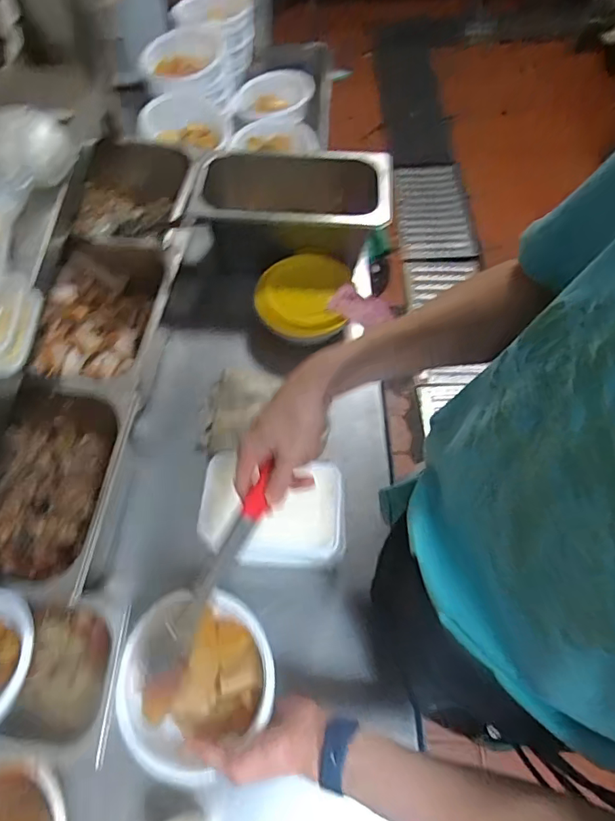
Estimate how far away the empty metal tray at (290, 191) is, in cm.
85.1
